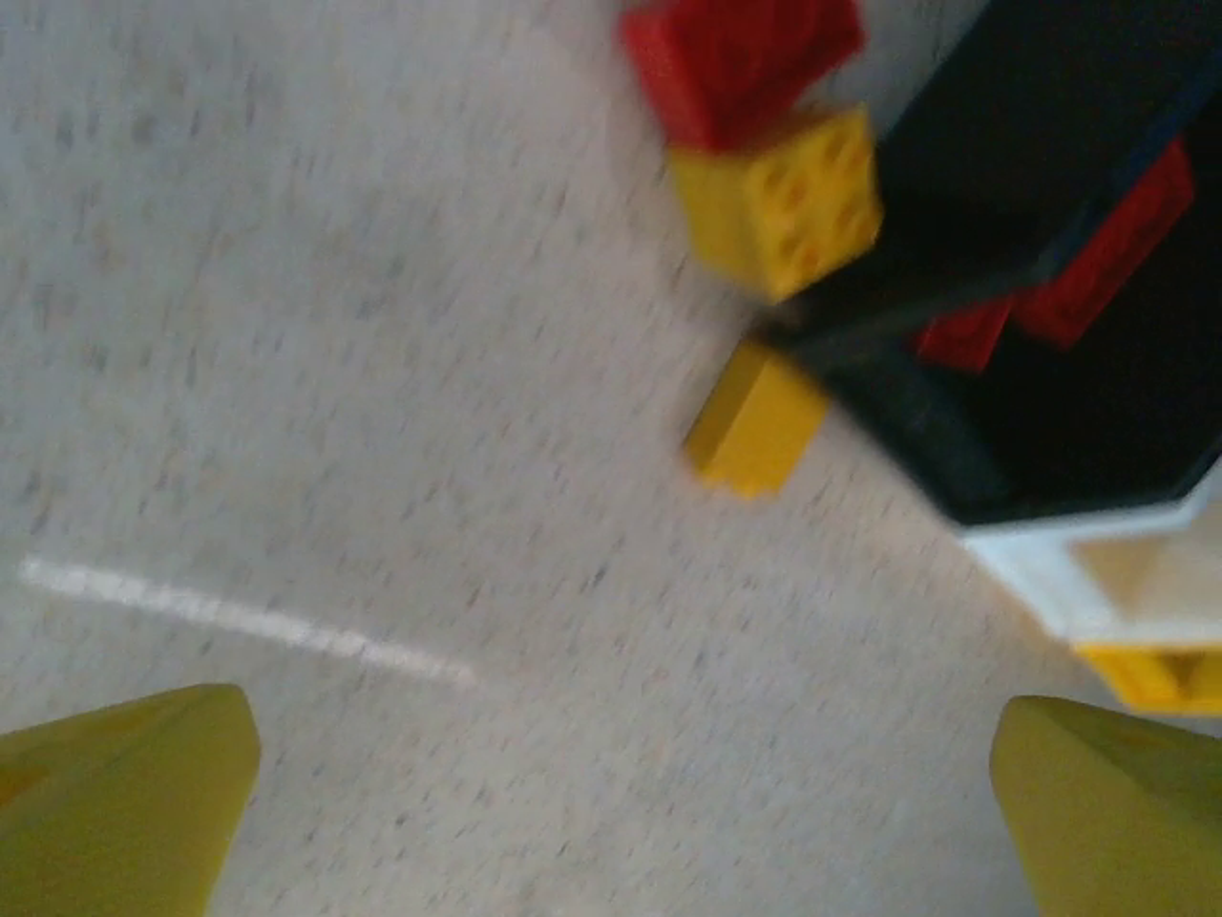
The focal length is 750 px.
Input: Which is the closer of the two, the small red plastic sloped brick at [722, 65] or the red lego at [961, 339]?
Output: The closer one is the small red plastic sloped brick.
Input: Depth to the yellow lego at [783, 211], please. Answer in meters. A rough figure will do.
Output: The camera is 0.16 meters from the yellow lego at [783, 211].
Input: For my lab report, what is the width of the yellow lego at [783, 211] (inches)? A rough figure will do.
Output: I'd estimate 2 inches.
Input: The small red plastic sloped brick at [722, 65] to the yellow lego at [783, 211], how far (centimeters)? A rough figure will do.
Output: Approximately 3 centimeters.
